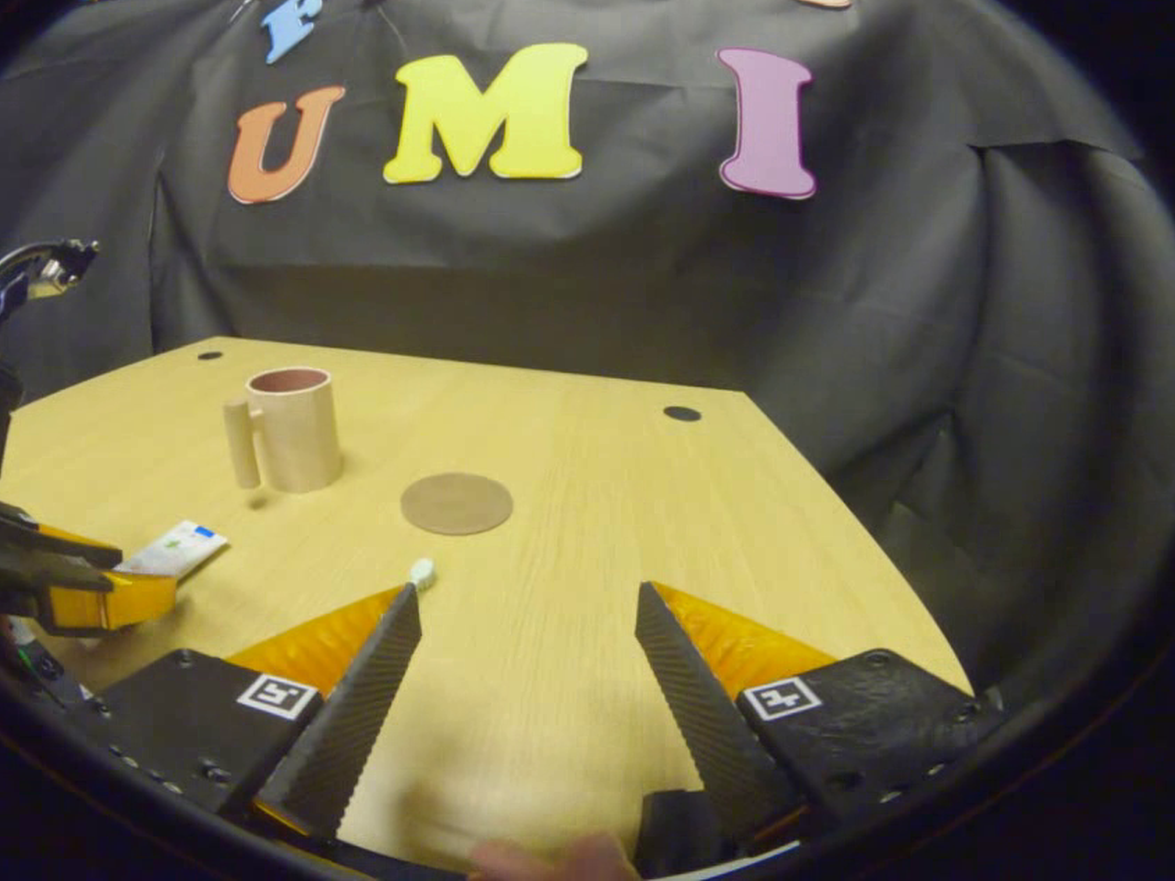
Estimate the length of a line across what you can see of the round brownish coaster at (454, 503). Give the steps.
Real size ≈ 9.2 cm
Opposite edges: (401, 504), (513, 504)
Size in the image = 513 - 401 = 112 px
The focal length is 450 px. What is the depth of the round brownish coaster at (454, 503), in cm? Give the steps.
Distance from the camera = focal length · real size / size in the image = 450 · 9.2 / 112 = 37.0 cm
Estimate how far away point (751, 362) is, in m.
0.691
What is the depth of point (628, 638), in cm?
21.8
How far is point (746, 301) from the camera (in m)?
0.655
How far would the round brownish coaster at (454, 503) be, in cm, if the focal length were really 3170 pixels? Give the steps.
Distance from the camera = focal length · real size / size in the image = 3170 · 9.2 / 112 = 260.4 cm
